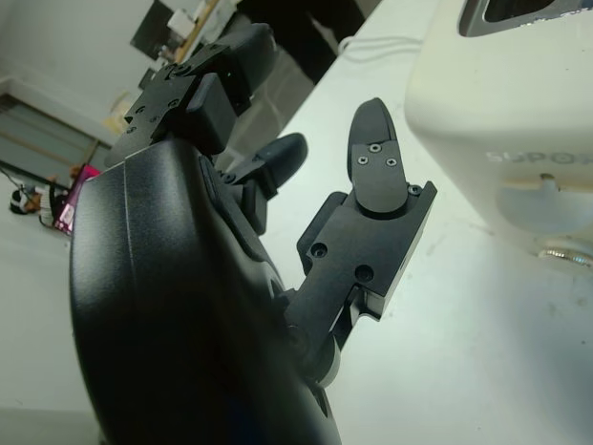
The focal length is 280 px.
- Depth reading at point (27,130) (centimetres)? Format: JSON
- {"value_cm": 294.4}
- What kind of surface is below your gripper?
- It's a smooth white surface, like a tabletop.
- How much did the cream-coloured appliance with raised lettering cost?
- I can't tell its price from the photo.
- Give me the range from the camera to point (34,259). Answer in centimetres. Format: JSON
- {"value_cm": 173.0}
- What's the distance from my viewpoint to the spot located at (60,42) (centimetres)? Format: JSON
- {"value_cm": 280.5}
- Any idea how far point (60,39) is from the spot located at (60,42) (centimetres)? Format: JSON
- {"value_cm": 2.9}
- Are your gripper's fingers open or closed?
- My gripper is open, with its black fingers spread apart.
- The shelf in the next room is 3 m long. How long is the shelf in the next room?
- 3 m
